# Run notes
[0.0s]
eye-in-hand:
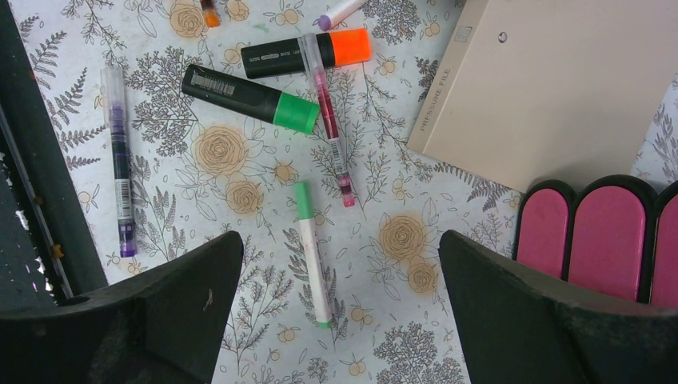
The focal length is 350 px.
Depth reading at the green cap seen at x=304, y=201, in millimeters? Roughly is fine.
282 mm

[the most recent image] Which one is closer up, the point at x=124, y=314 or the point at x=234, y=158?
the point at x=124, y=314

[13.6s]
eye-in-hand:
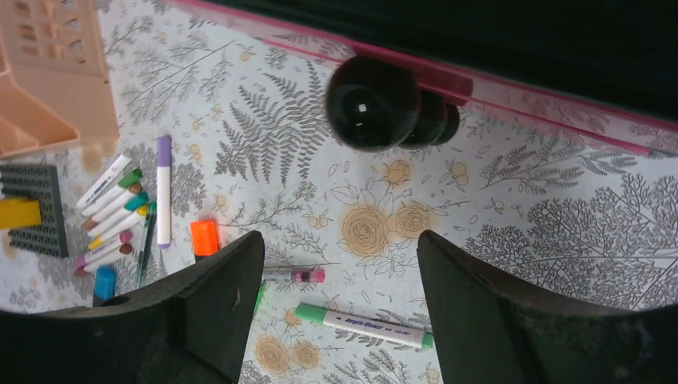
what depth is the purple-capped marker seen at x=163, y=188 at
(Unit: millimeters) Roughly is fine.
365 mm

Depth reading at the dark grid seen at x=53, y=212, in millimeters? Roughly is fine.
462 mm

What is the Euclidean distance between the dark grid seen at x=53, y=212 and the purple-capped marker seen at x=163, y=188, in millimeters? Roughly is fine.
225 mm

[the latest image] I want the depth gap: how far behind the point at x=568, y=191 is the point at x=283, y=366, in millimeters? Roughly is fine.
122 mm

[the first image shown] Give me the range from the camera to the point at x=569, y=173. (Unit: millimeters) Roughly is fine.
337 mm

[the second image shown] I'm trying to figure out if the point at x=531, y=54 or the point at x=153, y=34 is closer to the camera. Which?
the point at x=531, y=54

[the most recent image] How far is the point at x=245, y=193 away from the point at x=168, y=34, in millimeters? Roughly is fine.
179 mm

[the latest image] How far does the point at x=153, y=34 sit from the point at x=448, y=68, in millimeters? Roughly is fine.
375 mm

